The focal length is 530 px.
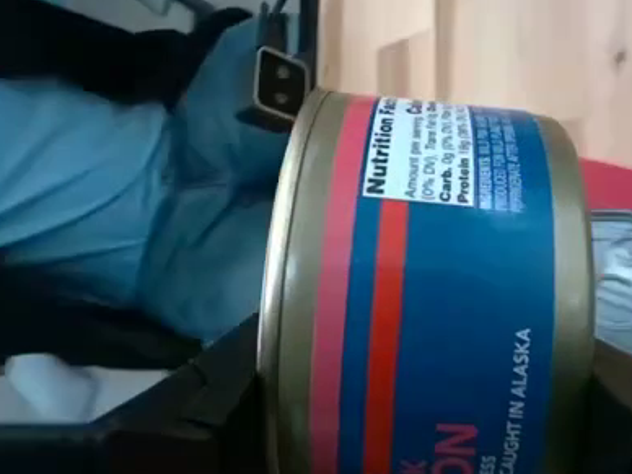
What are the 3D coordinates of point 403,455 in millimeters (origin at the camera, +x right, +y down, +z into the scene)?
(12, 30, 73)

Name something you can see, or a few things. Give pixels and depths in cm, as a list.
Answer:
- tin can (429, 294): 7.1 cm

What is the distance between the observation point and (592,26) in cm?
25.4

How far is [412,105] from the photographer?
0.303ft

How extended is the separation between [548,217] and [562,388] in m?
0.024

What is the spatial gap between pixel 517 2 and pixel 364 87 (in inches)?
4.37

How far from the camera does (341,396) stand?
7.2 centimetres

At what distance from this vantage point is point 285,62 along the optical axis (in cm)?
36.6

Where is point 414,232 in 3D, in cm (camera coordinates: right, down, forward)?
(1.4, -0.1, 7.3)

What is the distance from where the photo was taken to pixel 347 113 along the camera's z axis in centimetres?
8.8

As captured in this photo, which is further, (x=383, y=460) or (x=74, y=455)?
(x=383, y=460)

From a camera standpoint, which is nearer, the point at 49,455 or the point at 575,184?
the point at 49,455

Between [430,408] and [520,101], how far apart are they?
24.6cm

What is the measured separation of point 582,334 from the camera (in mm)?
70

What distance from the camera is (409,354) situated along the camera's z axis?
70 millimetres

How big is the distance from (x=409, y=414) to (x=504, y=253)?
2.5cm

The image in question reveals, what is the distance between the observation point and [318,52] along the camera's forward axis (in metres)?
0.396
